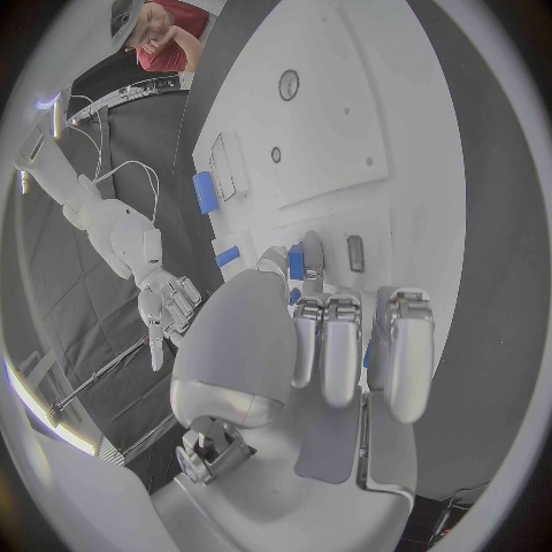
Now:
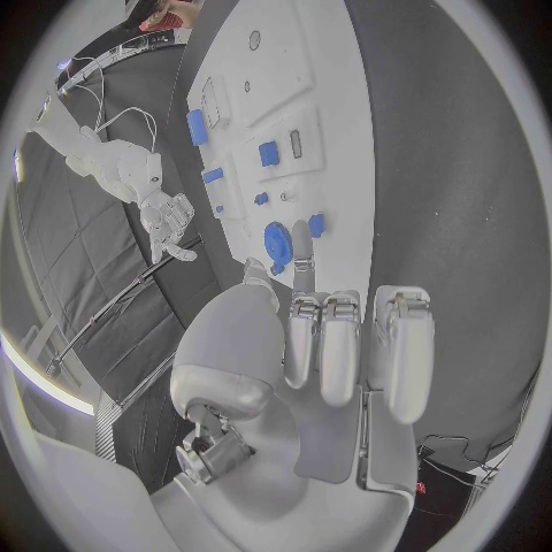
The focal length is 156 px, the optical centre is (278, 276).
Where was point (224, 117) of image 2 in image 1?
[241, 190]
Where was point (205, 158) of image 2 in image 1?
[217, 229]
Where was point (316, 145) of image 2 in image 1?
[387, 263]
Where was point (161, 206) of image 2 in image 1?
[163, 288]
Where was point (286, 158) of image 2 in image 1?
[338, 266]
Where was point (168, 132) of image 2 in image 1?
[174, 185]
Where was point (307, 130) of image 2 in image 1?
[376, 241]
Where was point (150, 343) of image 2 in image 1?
[155, 397]
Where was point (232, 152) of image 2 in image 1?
[252, 231]
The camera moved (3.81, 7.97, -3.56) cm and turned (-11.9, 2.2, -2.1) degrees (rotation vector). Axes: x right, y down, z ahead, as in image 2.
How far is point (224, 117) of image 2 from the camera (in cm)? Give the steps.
Same point in image 1: (241, 190)
Lens distortion: too large to triangulate
Depth by eye ≈ 19.6 cm
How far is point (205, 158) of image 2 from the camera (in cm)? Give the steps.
Same point in image 1: (217, 229)
Lens distortion: too large to triangulate
Depth by eye ≈ 32.6 cm
